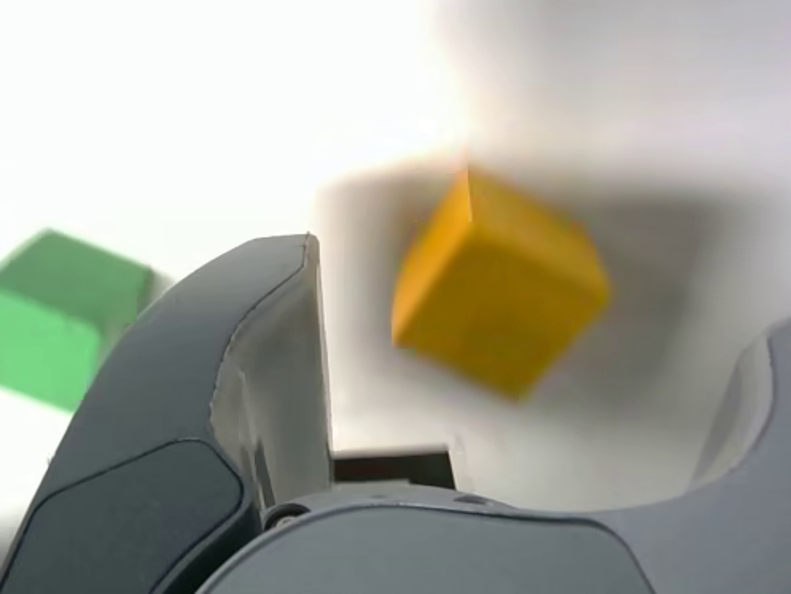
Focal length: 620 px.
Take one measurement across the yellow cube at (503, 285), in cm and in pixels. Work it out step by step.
Actual size: about 5.5 cm
Opposite edges: (457, 374), (545, 204)
Size in pixels = sqrt((545 - 457)^2 + (374 - 204)^2) = 191 px
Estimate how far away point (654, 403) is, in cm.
21.0
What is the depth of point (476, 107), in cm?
17.0
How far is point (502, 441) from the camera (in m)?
0.230
